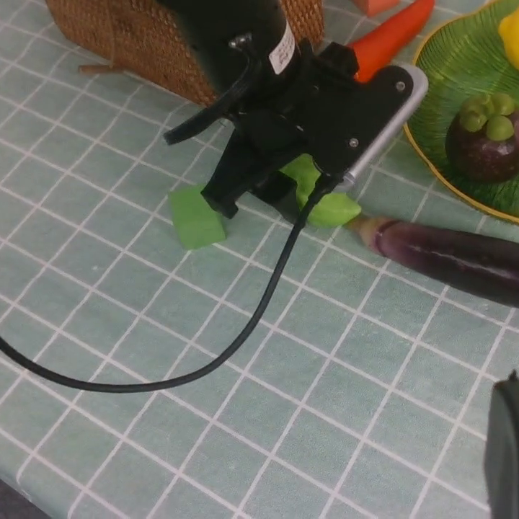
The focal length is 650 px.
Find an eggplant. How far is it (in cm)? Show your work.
Position in the image: (497, 269)
Opposite edges: (452, 286), (468, 232)
Span in pixels = sqrt((468 - 452)**2 + (286 - 232)**2) = 56 px
Physical span ~ 3.9 cm
Depth = focal length * physical span / span in pixels = 650 * 3.9 / 56 = 45.3 cm
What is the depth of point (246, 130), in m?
0.398
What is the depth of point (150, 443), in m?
0.446
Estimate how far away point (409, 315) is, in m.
0.471
